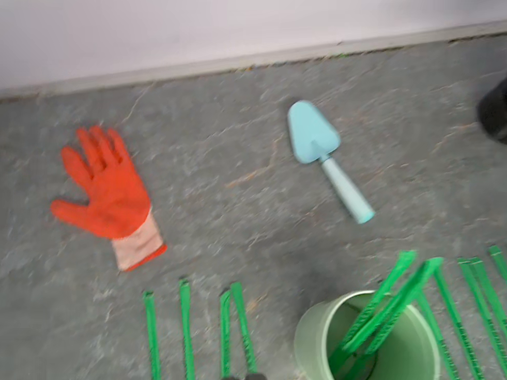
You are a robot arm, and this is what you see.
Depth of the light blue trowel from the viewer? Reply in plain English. 54.7 centimeters from the camera.
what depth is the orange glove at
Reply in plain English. Close to 51.5 centimeters.
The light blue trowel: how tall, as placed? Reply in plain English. It's 3.2 centimeters tall.
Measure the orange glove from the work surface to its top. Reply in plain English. Its top is 1.7 centimeters up.
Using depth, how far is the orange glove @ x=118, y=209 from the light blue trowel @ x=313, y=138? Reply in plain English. Best guess: 31.4 centimeters.
